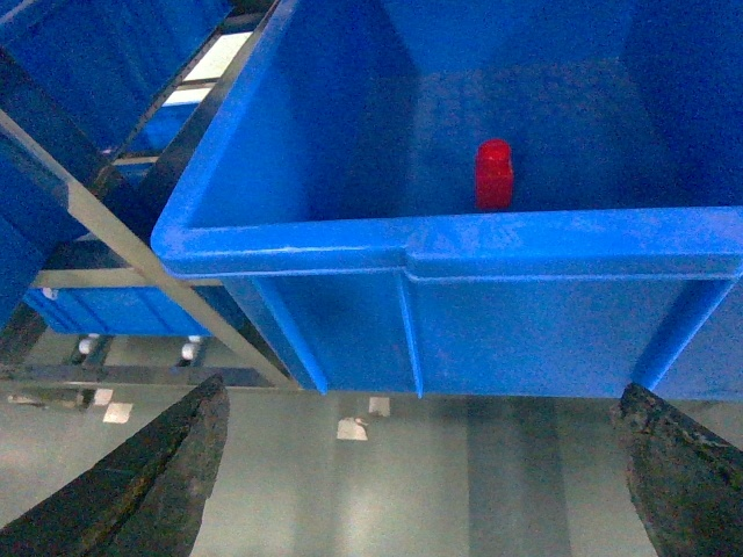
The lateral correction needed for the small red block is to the right.
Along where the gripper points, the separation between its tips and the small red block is 30.2 centimetres.
